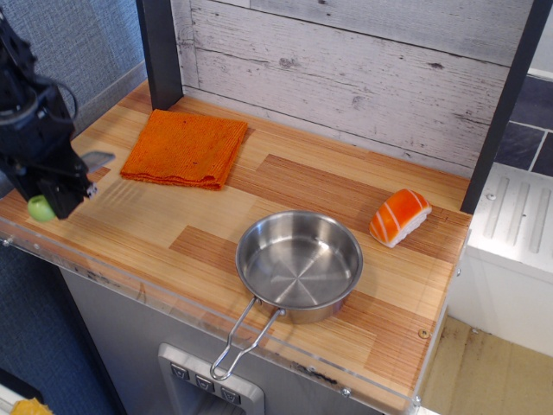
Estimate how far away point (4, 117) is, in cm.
35.0
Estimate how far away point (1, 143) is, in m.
0.382
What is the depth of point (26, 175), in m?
0.419
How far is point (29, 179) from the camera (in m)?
0.423
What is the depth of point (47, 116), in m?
0.379
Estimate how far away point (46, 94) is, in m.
0.370
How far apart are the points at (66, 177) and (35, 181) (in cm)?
4.7
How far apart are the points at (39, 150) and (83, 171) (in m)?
0.037
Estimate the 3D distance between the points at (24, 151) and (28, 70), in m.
0.059
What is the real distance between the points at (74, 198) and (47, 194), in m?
0.031
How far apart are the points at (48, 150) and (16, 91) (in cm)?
6.0
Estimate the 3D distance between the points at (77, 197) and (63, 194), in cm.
3.1
